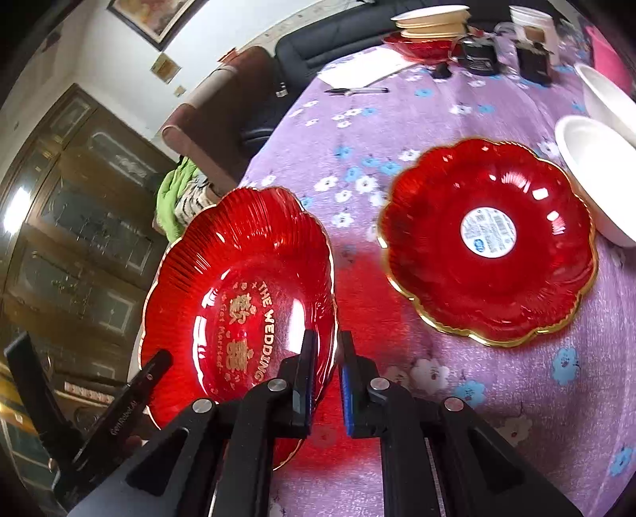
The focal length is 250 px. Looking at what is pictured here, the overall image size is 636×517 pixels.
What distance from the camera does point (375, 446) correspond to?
0.124m

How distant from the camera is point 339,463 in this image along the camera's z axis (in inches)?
5.10

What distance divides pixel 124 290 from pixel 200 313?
112.55 inches

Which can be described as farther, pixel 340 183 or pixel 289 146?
pixel 289 146

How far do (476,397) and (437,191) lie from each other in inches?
6.12

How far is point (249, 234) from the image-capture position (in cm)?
18.8

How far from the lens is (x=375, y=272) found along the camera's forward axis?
0.596 ft

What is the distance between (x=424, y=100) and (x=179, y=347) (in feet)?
1.311

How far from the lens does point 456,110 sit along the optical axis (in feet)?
0.670

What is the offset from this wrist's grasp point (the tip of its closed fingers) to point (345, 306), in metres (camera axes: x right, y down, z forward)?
(0.015, -0.012, 0.053)

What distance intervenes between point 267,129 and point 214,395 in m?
1.243

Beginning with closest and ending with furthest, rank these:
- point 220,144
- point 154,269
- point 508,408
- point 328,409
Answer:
point 508,408
point 328,409
point 220,144
point 154,269

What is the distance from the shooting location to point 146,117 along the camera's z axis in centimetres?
189.9

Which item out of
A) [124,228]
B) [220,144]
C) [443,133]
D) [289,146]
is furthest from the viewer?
[124,228]

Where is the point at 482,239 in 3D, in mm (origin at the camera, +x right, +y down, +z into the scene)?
(114, -25, 149)

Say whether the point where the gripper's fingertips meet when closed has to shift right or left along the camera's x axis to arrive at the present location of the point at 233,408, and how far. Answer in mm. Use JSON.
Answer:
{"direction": "left", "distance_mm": 31}

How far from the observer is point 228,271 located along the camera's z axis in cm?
20.4

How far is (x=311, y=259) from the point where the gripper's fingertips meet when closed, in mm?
55

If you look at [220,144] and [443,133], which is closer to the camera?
[443,133]

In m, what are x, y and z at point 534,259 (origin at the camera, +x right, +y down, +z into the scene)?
(0.144, -0.010, 0.123)

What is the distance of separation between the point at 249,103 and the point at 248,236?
1.438 meters

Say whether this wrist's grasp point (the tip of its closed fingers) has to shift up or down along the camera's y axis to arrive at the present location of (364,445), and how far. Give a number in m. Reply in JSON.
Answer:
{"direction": "down", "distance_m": 0.074}

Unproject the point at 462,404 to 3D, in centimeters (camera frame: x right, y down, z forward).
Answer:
(4.6, 4.3, 6.4)

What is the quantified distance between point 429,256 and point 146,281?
3168 millimetres

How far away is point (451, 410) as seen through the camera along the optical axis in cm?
6.3

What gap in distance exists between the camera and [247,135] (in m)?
1.133

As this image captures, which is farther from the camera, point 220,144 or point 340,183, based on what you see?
point 220,144
